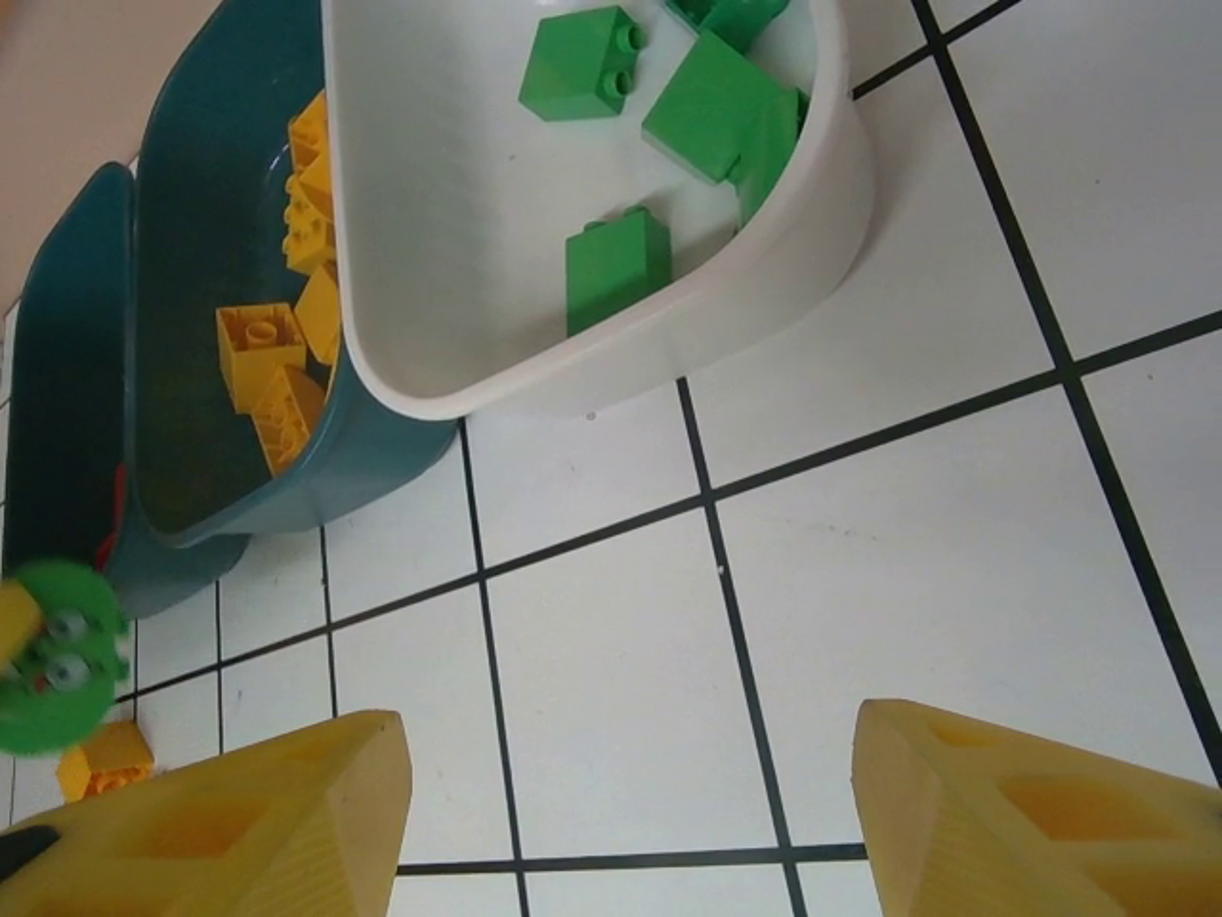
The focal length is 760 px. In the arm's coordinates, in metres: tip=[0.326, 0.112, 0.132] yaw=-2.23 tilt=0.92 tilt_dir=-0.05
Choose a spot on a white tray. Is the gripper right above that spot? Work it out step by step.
White tray: pixel (833, 213)
Where the gripper would land: (919, 696)
Error right in the picture ≈ 0.005 m, ignoring height (the point only appears left of the landing spot because of the viewpoint)
Error up in the picture ≈ 0.110 m
Picture right, in the arm's axes = (cos(yaw), sin(yaw)) = (cos(-2.23), sin(-2.23)) = (-0.612, -0.790)
Picture up, in the arm's axes = (-sin(yaw), cos(yaw)) = (0.790, -0.612)
Move = error right × picture right + error up × picture up = 0.005 × (-0.612, -0.790) + 0.110 × (0.790, -0.612) = (0.084, -0.071) m
Target = tip + move = (0.326, 0.112) + (0.084, -0.071) = (0.410, 0.041) m
Distance to move = √(0.084² + (-0.071)²) = 0.110 m
Lined up (within 0.02 m)? 0.110 ≥ 0.02, so no
